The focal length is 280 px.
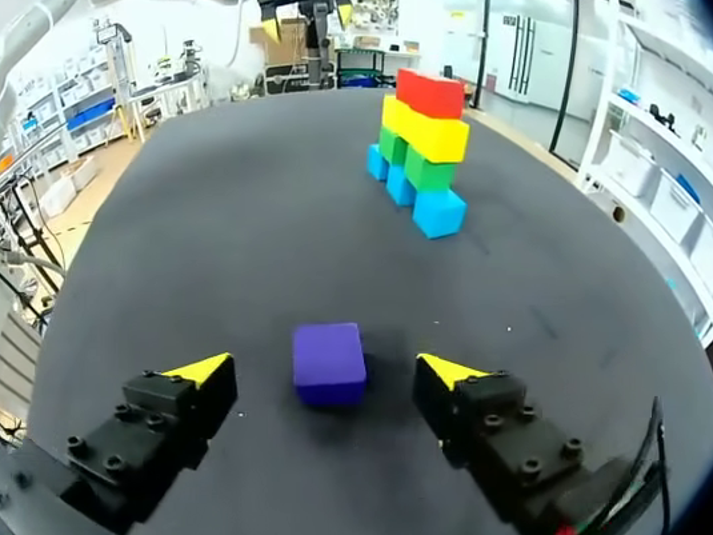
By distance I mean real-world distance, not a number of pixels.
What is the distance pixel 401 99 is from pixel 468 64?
5098 mm

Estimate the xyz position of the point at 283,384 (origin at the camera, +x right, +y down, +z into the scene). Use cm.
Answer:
(-3.7, 6.1, 13.3)

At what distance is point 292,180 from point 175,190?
0.138 meters

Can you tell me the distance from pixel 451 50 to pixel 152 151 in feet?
17.692

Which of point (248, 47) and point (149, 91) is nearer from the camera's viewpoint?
point (149, 91)

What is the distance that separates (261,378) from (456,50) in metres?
5.515

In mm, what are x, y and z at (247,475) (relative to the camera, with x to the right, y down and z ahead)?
(-48, 98, 97)

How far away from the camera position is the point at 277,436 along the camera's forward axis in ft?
0.373

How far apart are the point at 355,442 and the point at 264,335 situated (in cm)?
7.8

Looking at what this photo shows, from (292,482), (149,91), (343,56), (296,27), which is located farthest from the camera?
(343,56)

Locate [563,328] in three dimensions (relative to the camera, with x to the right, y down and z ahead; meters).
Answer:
(0.152, 0.046, 0.163)

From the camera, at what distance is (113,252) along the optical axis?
188 millimetres

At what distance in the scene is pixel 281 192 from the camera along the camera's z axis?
0.846 ft

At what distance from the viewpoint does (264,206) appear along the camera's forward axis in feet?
0.793

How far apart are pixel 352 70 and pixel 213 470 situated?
14.610ft

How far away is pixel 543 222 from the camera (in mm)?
255

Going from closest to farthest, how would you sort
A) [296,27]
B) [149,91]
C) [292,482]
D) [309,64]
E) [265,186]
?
[292,482]
[265,186]
[149,91]
[309,64]
[296,27]

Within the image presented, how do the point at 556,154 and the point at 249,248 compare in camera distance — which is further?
the point at 556,154

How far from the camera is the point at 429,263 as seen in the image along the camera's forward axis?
0.201 meters

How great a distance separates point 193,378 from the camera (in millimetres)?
75

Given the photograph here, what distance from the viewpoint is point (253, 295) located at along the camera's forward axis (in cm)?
17.2

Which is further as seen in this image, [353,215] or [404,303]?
[353,215]

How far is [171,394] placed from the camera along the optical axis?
0.058 metres
